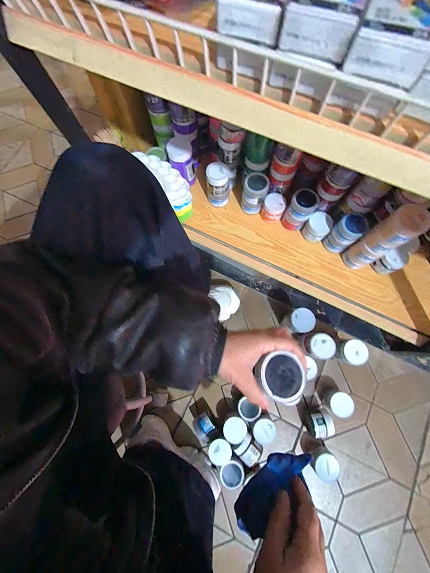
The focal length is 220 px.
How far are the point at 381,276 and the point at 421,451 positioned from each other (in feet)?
1.505

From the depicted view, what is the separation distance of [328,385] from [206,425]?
0.336 metres

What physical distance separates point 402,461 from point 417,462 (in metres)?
0.031

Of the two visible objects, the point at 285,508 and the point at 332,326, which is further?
the point at 332,326

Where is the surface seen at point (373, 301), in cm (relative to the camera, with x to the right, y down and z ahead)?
(39.4, 3.7, 54.9)

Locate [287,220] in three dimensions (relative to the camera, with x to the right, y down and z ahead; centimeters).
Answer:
(19.3, -17.6, 58.9)

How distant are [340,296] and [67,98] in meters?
1.255

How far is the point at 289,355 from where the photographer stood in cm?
27.7

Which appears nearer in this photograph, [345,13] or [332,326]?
[345,13]

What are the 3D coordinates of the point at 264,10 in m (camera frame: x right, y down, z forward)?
(0.041, -0.225, 0.180)

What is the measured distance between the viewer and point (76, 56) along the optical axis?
261 millimetres

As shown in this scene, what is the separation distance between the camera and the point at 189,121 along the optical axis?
522mm

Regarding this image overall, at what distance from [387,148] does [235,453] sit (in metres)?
0.630

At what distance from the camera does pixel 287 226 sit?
59.4 cm

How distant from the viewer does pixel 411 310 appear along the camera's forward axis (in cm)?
54.4

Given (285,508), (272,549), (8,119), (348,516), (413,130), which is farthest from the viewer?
(8,119)

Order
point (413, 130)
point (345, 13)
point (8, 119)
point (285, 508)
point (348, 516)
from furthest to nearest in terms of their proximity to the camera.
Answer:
point (8, 119) > point (348, 516) > point (285, 508) > point (413, 130) > point (345, 13)

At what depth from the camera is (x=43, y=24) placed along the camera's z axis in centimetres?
25.5

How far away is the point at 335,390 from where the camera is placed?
0.571 m

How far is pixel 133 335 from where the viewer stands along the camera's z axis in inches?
9.77

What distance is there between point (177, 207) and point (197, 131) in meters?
0.196

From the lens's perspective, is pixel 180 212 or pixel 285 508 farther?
pixel 180 212

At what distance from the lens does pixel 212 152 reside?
0.617 metres
